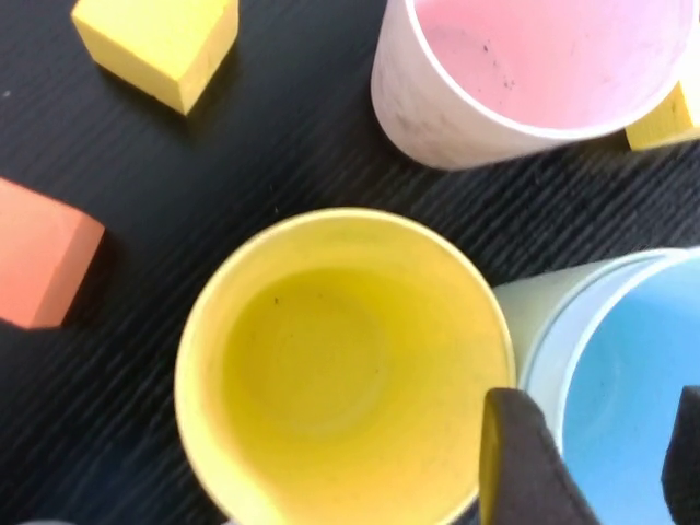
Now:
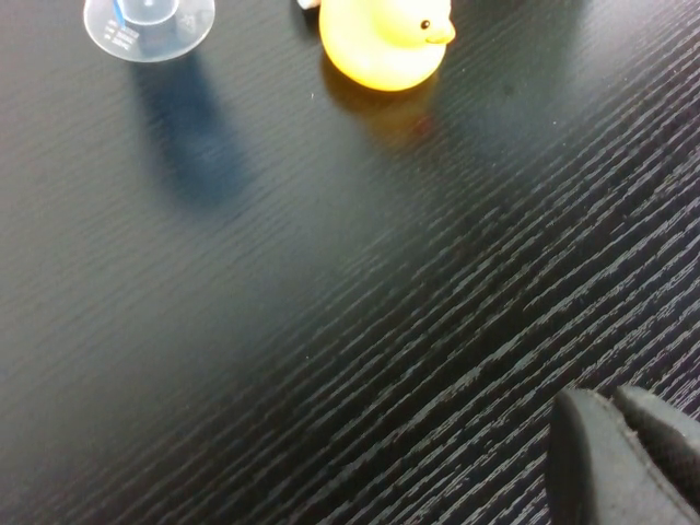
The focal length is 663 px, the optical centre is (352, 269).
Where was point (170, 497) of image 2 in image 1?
out of view
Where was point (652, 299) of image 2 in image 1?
out of view
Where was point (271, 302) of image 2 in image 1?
out of view
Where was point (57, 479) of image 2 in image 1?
out of view
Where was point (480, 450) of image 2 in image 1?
out of view
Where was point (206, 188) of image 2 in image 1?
out of view
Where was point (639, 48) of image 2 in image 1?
out of view
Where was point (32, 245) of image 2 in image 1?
out of view
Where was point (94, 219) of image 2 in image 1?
out of view
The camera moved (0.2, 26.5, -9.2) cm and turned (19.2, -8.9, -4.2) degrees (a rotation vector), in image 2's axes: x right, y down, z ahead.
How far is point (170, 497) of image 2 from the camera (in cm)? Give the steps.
In image 1: out of view, so can't triangulate
Estimated depth ≈ 18.5 cm
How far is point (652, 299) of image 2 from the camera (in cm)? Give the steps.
In image 1: out of view, so can't triangulate
Estimated depth ≈ 22.1 cm
